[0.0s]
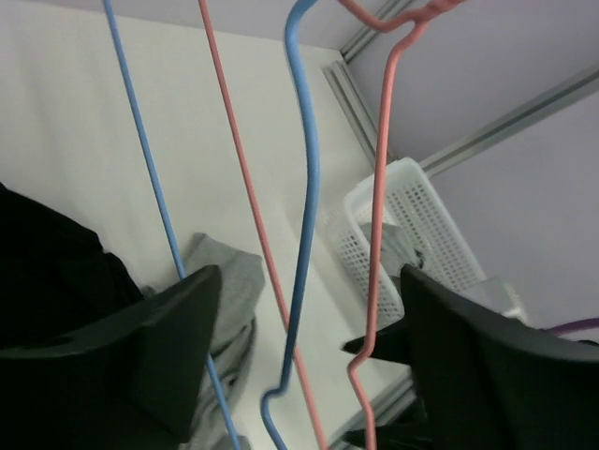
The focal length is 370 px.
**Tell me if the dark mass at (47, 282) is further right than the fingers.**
No

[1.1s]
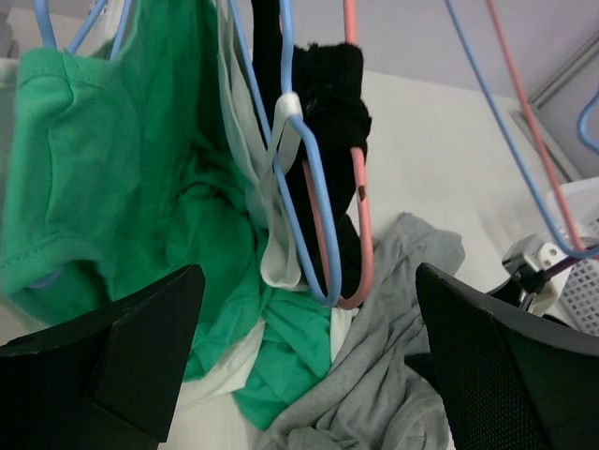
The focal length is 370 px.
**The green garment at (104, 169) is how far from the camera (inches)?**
6.4

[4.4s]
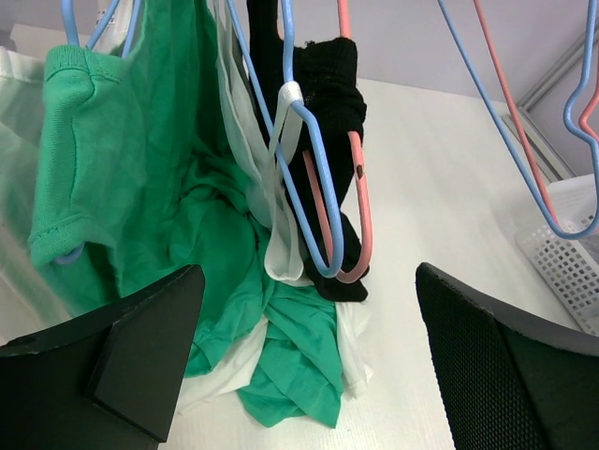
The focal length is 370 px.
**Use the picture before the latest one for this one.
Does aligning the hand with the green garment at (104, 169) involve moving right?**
No

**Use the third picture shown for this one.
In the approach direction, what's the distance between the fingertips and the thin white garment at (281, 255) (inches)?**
3.4

